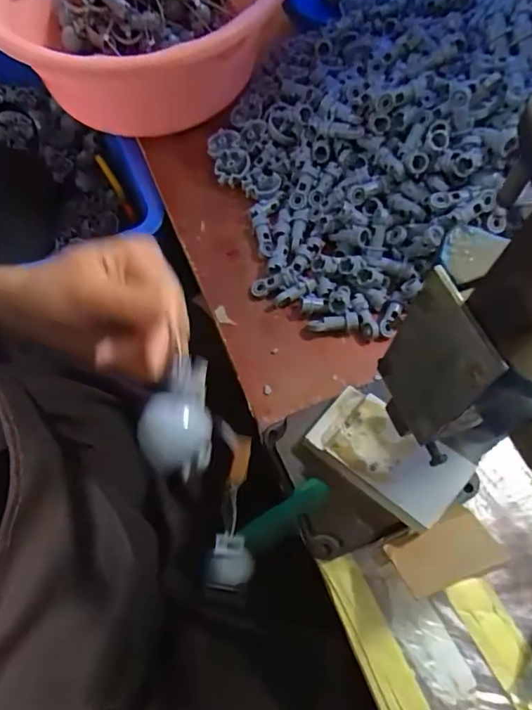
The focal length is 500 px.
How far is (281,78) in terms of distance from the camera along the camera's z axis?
60.3 cm

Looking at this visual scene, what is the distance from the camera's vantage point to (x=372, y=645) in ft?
1.14

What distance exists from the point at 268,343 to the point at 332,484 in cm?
15.1

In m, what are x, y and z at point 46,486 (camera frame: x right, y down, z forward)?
(-0.118, 0.071, 0.251)

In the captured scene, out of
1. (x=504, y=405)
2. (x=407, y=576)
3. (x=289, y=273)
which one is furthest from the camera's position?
(x=289, y=273)

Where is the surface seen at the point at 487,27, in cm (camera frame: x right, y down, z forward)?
(22.0, -32.3, 55.5)

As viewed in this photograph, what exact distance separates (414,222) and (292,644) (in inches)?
15.77

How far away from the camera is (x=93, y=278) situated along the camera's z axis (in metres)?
0.27

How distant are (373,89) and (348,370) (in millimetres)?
276

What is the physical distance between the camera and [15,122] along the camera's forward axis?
0.80 m

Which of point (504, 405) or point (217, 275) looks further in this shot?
point (217, 275)

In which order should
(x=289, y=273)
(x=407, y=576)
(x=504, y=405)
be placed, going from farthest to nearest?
(x=289, y=273) → (x=407, y=576) → (x=504, y=405)

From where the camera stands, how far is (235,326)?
475 mm

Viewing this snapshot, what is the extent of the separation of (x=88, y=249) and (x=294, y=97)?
0.39 metres

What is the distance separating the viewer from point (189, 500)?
0.47 meters

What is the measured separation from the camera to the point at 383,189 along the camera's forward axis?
1.638 feet

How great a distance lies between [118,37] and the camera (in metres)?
0.62

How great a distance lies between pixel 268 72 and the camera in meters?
0.62

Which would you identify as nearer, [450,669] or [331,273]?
[450,669]

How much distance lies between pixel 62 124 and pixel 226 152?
16.46 inches

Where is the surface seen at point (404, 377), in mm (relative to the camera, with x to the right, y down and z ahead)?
(71, 13, 263)

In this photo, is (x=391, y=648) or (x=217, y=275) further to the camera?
(x=217, y=275)

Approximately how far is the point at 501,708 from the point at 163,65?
0.58 metres
